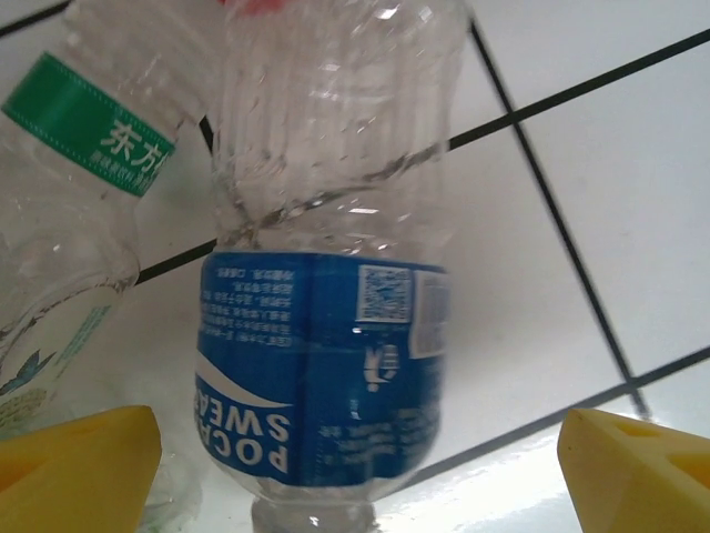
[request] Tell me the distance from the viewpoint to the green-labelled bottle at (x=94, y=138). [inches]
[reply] I'd say 4.3 in.
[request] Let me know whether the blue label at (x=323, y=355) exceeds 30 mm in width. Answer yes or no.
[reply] yes
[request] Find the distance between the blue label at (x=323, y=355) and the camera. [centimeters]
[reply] About 8.6 cm from the camera.
